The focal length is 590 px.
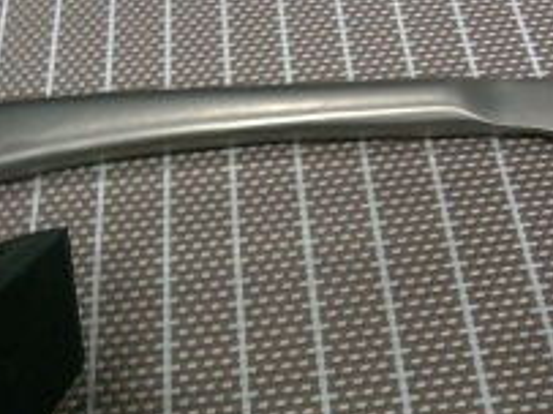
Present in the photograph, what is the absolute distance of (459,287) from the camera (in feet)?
0.328

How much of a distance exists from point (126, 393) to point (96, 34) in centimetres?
8.1

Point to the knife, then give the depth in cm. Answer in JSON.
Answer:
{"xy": [309, 118], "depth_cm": 11.4}

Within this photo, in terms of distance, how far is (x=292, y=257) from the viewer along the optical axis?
4.17 inches

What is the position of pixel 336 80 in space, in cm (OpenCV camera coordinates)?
(1.3, -2.6, 12.4)

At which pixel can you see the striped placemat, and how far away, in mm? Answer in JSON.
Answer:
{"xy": [281, 317], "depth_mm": 101}

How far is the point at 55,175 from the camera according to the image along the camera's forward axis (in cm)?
11.9

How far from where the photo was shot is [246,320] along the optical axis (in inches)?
3.99

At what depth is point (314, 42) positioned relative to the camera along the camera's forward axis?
12.9cm

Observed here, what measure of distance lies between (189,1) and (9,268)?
85mm

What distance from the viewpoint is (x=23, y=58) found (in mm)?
135

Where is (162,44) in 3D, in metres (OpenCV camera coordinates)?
(-0.025, -0.035, 0.133)

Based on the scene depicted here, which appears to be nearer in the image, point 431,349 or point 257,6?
point 431,349

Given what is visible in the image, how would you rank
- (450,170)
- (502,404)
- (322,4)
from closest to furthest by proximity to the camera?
1. (502,404)
2. (450,170)
3. (322,4)

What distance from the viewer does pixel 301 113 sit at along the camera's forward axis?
114 mm

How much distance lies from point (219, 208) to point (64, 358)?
0.041 meters

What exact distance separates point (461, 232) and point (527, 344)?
0.88 inches

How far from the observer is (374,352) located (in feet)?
0.316
